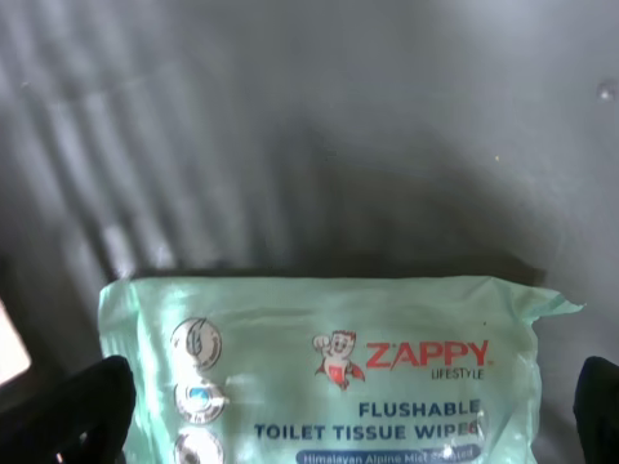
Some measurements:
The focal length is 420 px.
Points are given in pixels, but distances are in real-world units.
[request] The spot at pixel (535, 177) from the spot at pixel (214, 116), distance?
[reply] 9.8 cm.
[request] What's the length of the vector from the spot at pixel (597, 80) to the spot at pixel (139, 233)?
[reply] 14.6 cm.
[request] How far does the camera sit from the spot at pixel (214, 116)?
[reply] 12.9 cm.
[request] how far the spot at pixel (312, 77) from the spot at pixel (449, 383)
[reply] 9.3 cm.
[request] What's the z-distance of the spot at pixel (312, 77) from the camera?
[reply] 12.3 cm.
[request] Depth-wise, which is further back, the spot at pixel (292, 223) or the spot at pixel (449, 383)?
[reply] The spot at pixel (292, 223).
